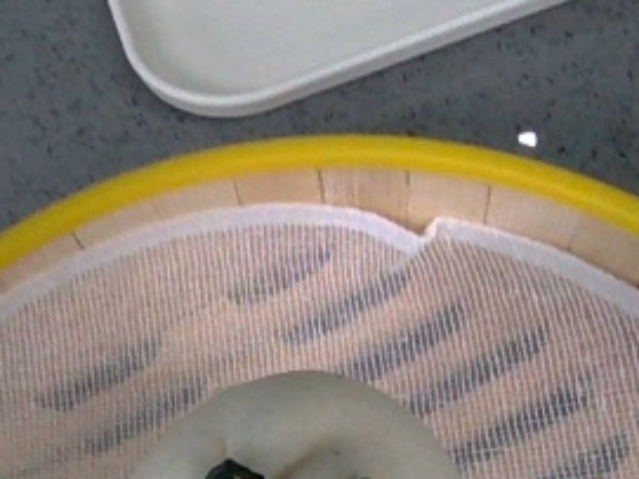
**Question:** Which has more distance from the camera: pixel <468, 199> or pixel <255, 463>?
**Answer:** pixel <468, 199>

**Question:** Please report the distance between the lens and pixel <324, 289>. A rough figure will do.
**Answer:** 21 centimetres

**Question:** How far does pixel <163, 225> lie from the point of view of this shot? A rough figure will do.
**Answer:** 20 centimetres

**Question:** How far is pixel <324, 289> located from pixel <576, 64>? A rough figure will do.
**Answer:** 10 centimetres

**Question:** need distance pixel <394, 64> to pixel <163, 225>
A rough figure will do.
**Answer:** 10 centimetres

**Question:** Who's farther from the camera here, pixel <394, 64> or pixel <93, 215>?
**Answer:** pixel <394, 64>

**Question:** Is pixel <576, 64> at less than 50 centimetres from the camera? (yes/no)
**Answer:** yes

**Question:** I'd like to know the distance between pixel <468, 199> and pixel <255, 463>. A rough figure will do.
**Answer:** 11 centimetres

